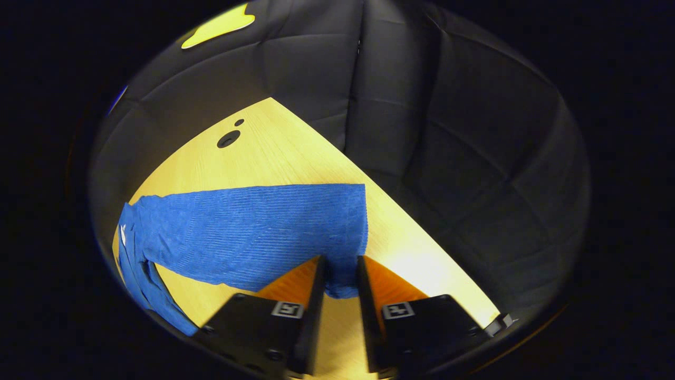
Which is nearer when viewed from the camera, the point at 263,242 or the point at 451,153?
the point at 263,242

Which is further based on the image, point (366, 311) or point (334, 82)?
point (334, 82)

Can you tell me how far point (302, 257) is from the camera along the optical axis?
0.129 meters

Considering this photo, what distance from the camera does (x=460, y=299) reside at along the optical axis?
94 mm

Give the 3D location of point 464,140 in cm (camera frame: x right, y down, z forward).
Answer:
(33.3, -16.2, 33.8)

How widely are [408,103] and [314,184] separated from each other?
0.446m

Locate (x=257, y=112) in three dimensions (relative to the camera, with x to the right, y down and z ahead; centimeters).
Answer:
(-17.2, -19.4, 28.7)

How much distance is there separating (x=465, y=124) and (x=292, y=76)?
0.471 meters

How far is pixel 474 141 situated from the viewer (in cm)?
30.9

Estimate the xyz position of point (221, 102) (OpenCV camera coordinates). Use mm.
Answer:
(-285, -253, 275)

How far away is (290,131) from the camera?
0.743 ft

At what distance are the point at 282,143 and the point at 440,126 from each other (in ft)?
1.395

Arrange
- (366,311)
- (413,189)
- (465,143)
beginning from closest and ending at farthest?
(366,311) → (465,143) → (413,189)

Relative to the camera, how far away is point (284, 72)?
30.9 centimetres

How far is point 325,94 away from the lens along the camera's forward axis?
0.438 metres

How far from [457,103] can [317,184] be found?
42.9 centimetres

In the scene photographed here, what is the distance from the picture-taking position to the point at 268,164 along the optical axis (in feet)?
0.629

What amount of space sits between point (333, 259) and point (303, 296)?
0.055 meters

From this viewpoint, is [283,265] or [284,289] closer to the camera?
[284,289]

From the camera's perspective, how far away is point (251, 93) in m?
0.312

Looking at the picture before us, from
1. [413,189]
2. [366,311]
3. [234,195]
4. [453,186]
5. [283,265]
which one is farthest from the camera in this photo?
[413,189]

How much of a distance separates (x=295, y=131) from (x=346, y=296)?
0.767 feet

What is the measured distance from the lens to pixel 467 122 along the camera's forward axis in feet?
0.981
